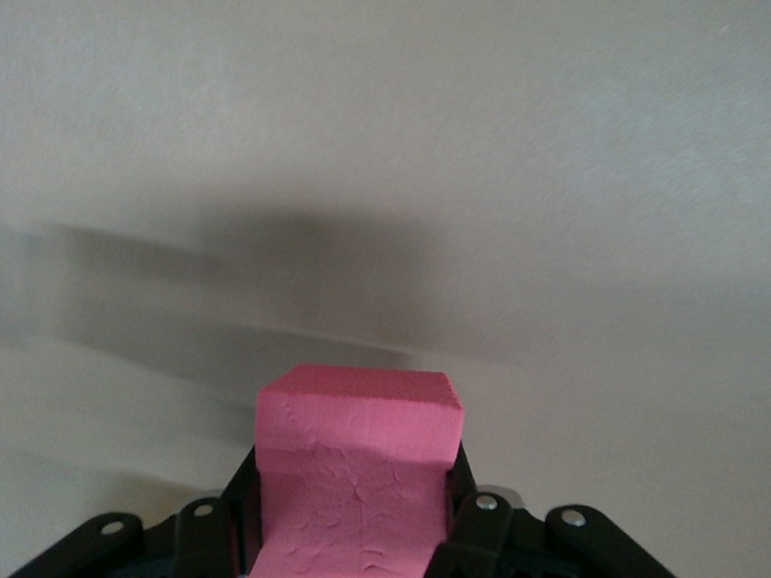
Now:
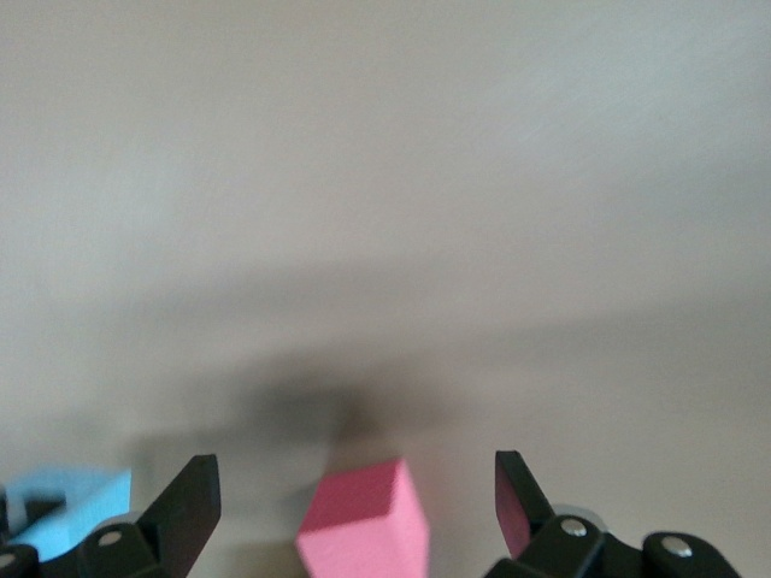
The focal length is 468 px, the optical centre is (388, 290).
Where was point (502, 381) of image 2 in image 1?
[558, 382]
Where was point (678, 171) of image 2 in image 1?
out of view
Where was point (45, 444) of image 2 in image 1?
out of view
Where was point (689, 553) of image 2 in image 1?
on the gripper
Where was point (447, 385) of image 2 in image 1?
[483, 364]
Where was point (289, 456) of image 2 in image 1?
[238, 385]
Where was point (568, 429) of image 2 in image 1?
[613, 472]
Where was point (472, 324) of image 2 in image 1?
[550, 294]
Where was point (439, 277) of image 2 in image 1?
[532, 215]
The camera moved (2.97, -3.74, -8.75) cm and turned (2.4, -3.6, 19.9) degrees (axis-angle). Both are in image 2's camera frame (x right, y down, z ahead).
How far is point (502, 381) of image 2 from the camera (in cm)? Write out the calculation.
Same point in image 1: (558, 382)
Lens distortion: small
Without the rotation = (558, 382) rotated by (-2.4, 3.6, -19.9) degrees = (618, 334)
Parallax in x = 618 - 502 = 116 px
Pixels from centre = 618 - 388 = 230 px
Depth = (focal length × move right - pixels from centre × move ahead) / parallax = (468 × 2.97 - 230 × (-8.75)) / 116 = (1389.96 - (-2012.5)) / 116 = 3402.46 / 116 = 29.3 cm
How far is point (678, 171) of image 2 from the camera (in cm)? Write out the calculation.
Same point in image 1: out of view, so can't triangulate
Depth ≈ 25.9 cm
